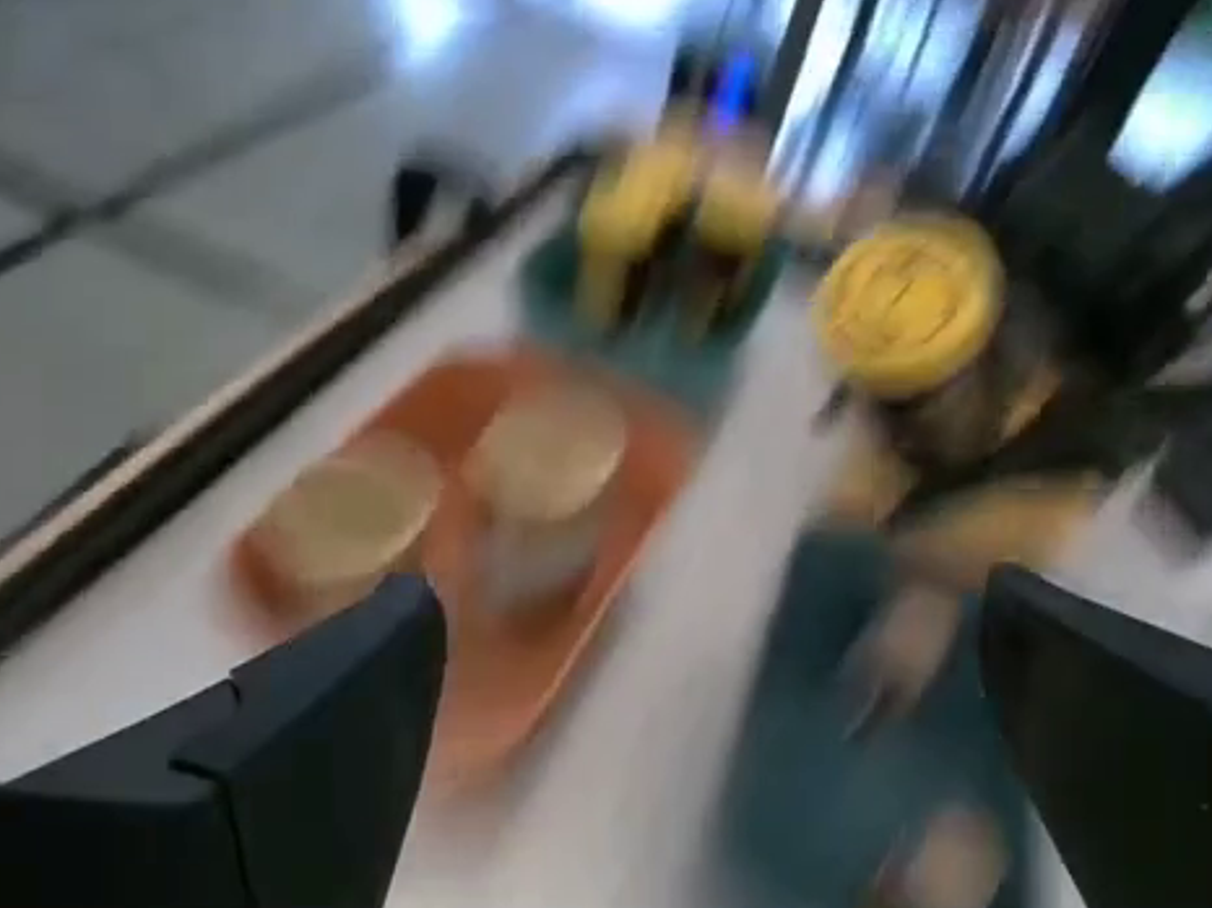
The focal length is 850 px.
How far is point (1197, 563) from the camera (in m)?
0.529
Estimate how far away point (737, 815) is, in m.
0.370
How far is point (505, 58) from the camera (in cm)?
270.5
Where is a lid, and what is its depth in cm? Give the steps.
Location: (911, 287)
Edges: (825, 353), (996, 260)
Span in pixels = sqrt((996 - 825)^2 + (353 - 260)^2) = 195 px
Actual span: about 6.4 cm
Depth = focal length * actual span / span in pixels = 850 * 6.4 / 195 = 27.9 cm
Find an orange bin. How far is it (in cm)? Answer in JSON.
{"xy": [516, 656], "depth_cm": 40.2}
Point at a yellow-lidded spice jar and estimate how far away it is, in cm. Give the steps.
Location: (547, 456)
Edges: (470, 482), (606, 516)
Span in pixels = sqrt((606 - 470)^2 + (516 - 482)^2) = 140 px
Actual span: about 6.2 cm
Depth = focal length * actual span / span in pixels = 850 * 6.2 / 140 = 37.6 cm
